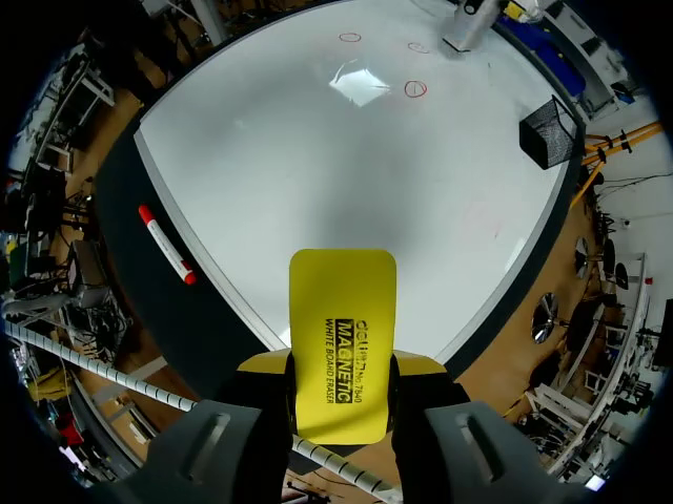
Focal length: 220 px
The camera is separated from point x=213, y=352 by 214 millimetres.
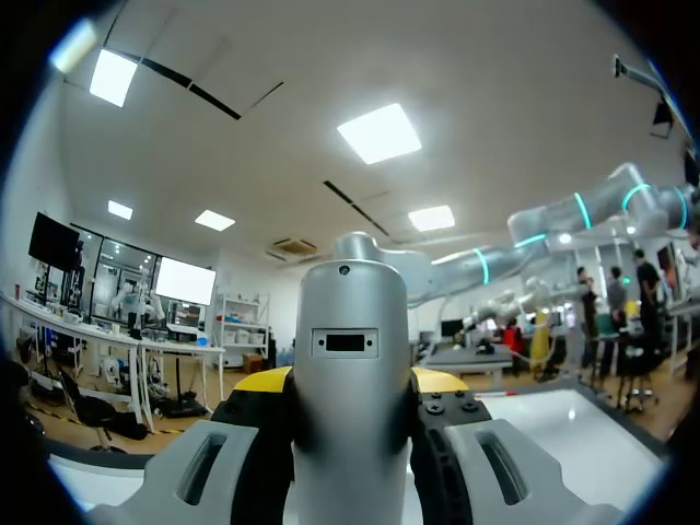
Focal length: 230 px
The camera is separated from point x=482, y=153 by 1957 millimetres.
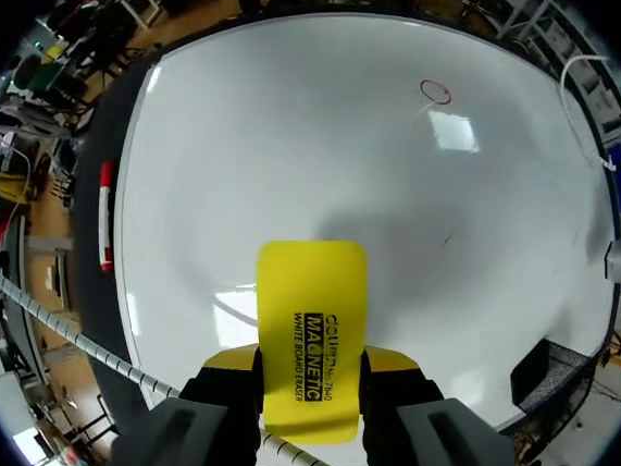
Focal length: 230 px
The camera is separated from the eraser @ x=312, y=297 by 89 millimetres.
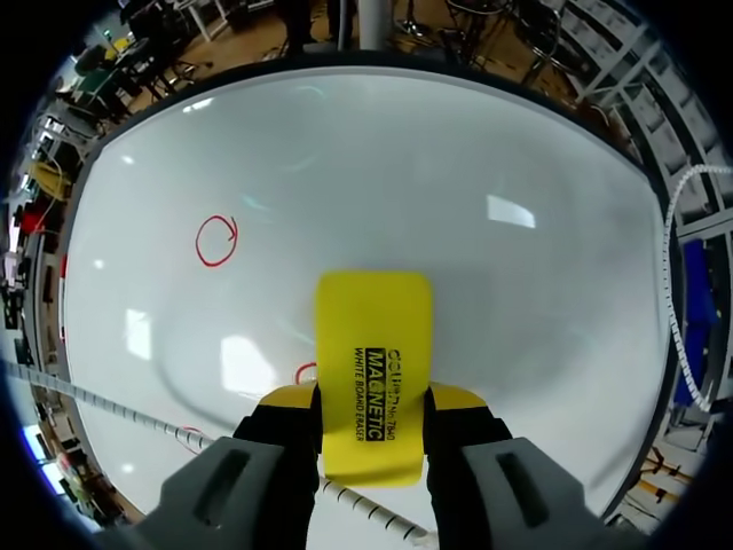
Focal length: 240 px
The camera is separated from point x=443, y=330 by 123 millimetres.
